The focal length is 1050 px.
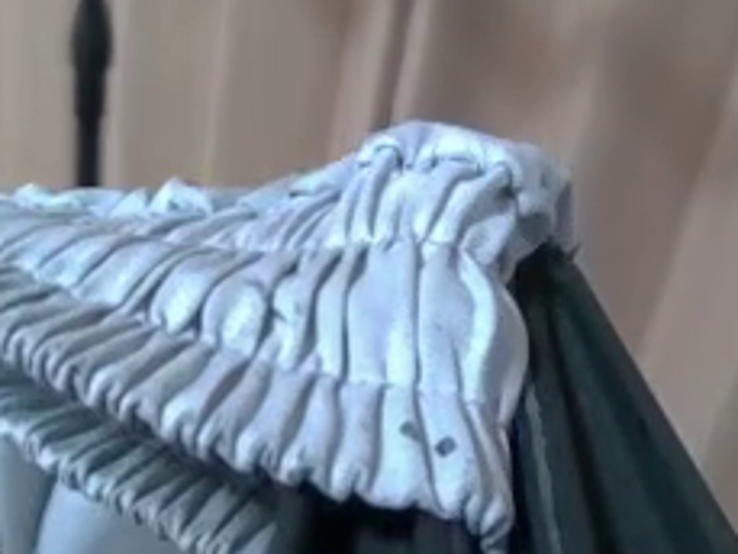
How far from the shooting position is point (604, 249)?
2.805 feet

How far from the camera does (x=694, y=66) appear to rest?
0.74 m

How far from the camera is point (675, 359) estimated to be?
2.839 feet

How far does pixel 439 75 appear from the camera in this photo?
866mm

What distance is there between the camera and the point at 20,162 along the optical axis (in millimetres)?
1290

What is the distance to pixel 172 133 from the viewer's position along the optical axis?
1.11 m

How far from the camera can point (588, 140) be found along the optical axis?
83.0 cm

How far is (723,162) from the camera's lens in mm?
773

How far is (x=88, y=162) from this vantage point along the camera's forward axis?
3.732 feet
